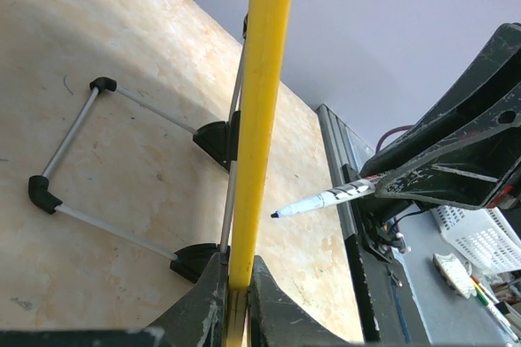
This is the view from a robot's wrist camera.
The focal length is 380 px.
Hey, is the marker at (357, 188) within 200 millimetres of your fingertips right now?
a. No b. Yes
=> b.
